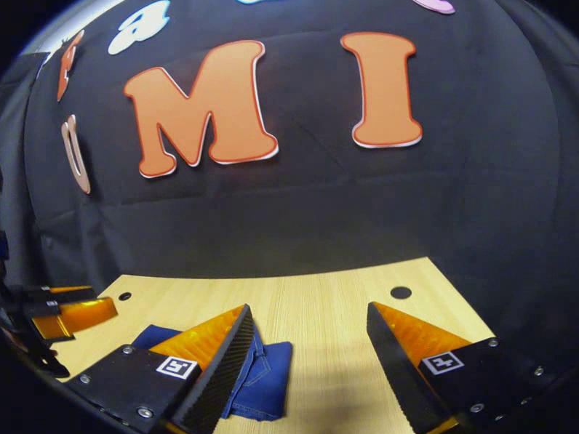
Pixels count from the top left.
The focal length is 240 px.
(1) How far does the point at (x=420, y=353) lie from the point of view of this shot in cm? Number only.
Solution: 7.8
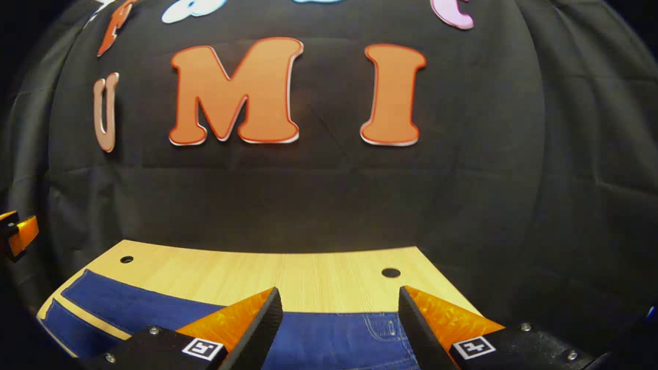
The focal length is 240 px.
(2) How far does the point at (x=288, y=264) lie from the point of view of this shot in cm? Number only.
Solution: 69.5
